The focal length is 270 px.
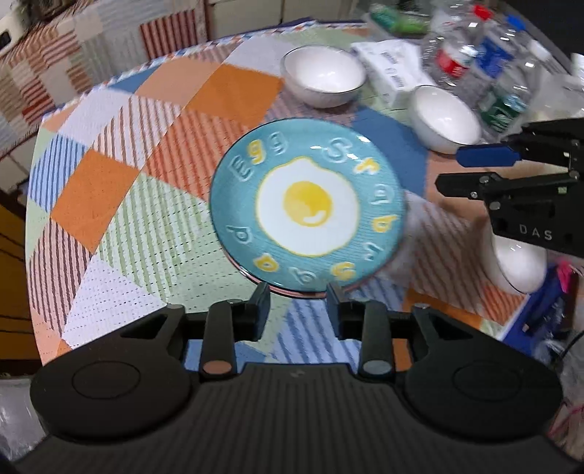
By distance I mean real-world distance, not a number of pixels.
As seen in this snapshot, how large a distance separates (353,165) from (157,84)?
361 millimetres

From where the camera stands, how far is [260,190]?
0.958 ft

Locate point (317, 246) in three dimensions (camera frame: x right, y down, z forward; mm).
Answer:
(21, 21, 275)

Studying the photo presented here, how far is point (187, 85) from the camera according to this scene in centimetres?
38.2

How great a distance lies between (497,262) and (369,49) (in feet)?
1.253

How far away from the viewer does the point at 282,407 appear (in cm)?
4.8

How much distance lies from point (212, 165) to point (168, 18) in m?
1.009

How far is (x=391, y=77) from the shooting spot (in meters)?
0.354

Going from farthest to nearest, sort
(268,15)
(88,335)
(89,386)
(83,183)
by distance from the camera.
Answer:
(268,15) → (83,183) → (88,335) → (89,386)

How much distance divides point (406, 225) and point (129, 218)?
1.128ft

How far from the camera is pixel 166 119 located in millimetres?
352

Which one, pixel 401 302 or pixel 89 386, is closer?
pixel 89 386

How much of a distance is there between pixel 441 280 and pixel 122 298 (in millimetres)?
376

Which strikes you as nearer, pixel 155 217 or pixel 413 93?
pixel 155 217

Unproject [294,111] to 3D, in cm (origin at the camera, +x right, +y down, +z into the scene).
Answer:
(-0.3, -16.7, 37.4)

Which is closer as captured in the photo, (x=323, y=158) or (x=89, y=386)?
(x=89, y=386)

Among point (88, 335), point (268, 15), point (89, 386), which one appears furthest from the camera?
point (268, 15)

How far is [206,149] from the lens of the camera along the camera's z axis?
33.6 centimetres

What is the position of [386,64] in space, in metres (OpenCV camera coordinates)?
(0.144, -0.256, 0.362)

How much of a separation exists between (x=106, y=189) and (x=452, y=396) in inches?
15.58

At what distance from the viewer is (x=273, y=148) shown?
30.6 centimetres

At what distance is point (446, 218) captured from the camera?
1.078 feet

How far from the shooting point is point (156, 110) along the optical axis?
1.174 ft
